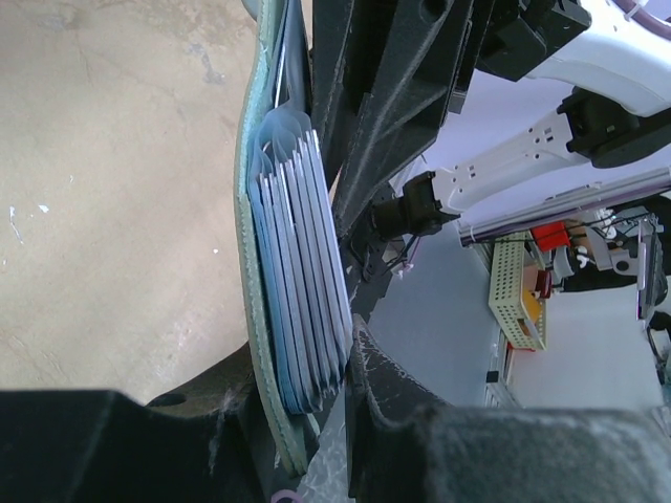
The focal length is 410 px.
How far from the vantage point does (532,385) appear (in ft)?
9.321

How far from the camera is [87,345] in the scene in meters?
0.339

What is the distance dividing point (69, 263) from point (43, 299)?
0.035 m

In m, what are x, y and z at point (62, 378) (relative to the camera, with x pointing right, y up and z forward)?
(-0.221, -0.098, 0.320)

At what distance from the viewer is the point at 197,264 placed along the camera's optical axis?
0.436 m

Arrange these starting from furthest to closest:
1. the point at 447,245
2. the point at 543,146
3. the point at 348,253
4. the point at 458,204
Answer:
the point at 447,245 → the point at 348,253 → the point at 458,204 → the point at 543,146

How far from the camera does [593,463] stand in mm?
31

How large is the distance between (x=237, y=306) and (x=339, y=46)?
371 mm

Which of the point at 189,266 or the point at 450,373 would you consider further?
the point at 450,373

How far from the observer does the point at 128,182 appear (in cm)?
39.8

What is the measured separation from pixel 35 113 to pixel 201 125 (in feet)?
0.557

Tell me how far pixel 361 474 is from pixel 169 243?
391 mm

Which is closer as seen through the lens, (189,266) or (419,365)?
(189,266)

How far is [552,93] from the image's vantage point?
2.431 feet

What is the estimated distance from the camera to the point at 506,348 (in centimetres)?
106.3

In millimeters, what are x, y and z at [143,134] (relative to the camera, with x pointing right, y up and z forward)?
(-206, 126, 422)

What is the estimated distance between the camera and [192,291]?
42.5 centimetres

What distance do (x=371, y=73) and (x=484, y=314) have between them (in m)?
0.932

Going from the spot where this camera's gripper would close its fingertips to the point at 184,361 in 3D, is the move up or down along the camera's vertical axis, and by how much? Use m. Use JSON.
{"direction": "down", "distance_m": 0.079}

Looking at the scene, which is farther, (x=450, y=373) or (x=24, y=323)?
(x=450, y=373)

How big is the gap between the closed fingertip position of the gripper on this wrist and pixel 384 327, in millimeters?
526

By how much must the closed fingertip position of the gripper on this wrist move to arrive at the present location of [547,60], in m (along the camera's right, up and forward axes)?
(0.160, 0.168, 0.148)

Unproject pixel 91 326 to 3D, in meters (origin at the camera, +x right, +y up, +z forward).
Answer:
(-0.212, -0.061, 0.344)

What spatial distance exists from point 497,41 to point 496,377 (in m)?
0.817

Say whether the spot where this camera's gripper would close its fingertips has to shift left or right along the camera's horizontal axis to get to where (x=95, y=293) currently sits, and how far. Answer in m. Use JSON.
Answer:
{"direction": "left", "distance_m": 0.206}

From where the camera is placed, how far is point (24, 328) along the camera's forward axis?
309 millimetres

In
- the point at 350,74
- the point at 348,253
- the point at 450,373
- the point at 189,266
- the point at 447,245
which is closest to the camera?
the point at 350,74
